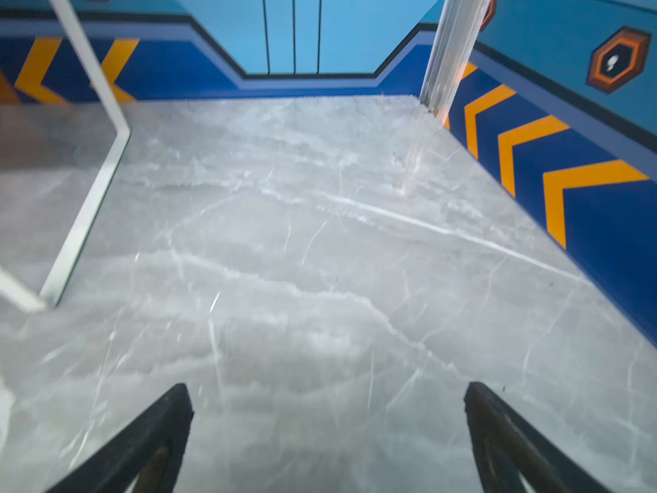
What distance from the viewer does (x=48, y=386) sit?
14.5cm

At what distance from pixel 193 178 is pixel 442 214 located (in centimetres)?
23.4

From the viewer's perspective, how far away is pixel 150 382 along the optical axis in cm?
15.0

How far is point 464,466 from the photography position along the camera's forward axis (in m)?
0.137

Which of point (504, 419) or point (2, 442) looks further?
point (2, 442)

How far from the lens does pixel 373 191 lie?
0.267 meters

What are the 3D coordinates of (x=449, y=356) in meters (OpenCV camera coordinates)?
(0.074, 0.062, 0.171)

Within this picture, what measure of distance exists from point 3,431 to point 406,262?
239 millimetres

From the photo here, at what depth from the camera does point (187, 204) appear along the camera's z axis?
237 millimetres

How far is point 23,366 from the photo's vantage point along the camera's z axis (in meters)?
0.150

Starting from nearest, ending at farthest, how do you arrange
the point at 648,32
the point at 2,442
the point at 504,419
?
the point at 504,419 → the point at 2,442 → the point at 648,32

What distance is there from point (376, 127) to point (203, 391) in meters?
0.320

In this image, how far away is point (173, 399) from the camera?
0.285 feet

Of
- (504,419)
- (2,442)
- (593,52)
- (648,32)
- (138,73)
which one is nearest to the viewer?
(504,419)

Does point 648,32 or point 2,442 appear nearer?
point 2,442

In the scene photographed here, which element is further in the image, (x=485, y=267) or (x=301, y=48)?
(x=301, y=48)

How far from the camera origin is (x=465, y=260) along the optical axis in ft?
0.724

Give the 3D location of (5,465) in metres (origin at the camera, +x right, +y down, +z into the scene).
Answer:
(-0.144, 0.091, 0.125)

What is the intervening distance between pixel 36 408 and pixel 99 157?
8.60 inches

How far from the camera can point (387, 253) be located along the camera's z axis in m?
0.219

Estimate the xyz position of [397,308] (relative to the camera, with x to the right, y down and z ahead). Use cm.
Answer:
(4.7, 3.9, 18.9)

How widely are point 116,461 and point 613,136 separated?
0.381 m

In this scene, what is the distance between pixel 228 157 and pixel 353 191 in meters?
0.134
